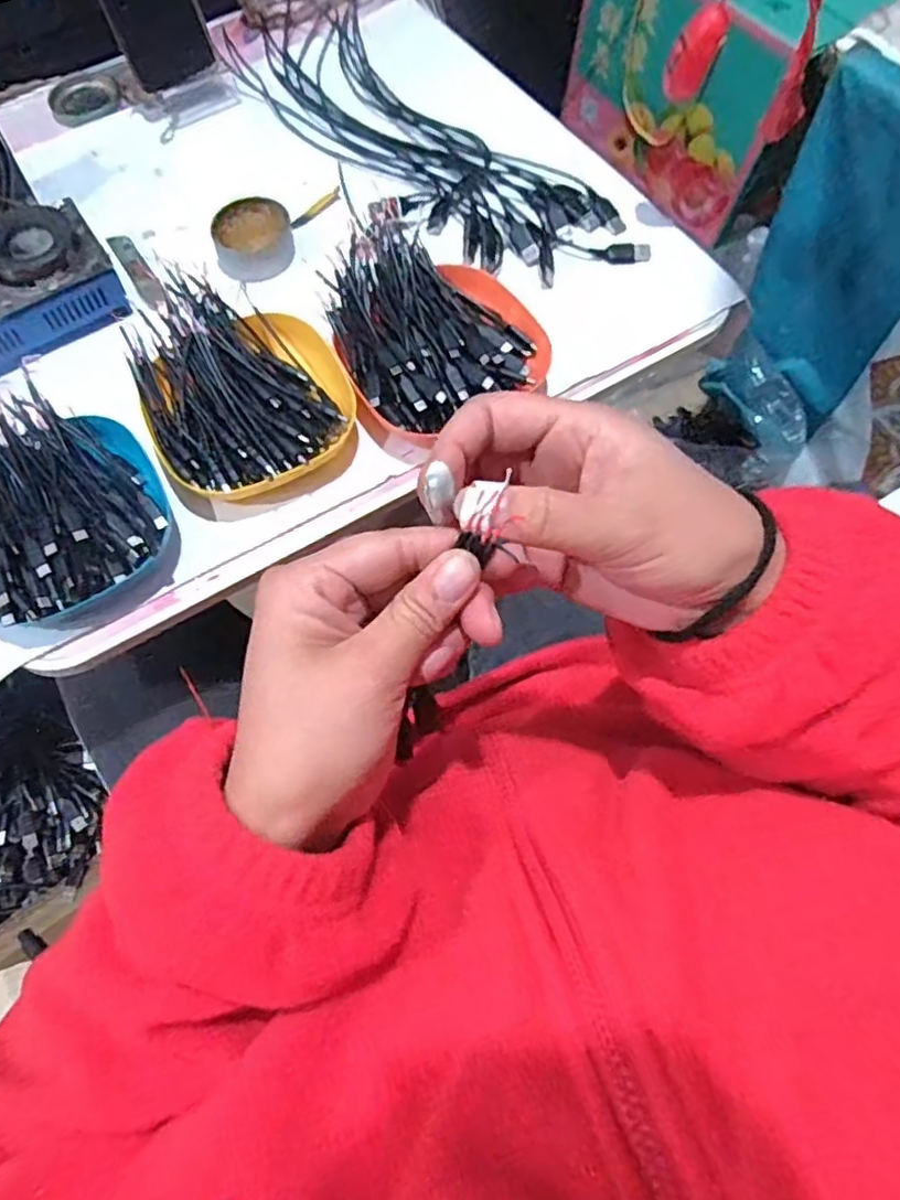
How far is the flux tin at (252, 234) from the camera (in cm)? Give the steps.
Edges: (254, 196), (253, 283)
Physical span ≈ 7.1 cm
Span in the image = √((254 - 253)² + (283 - 196)²) = 87 px
Focal length ≈ 690 px
Depth = focal length · physical span / span in the image = 690 · 7.1 / 87 = 56.3 cm
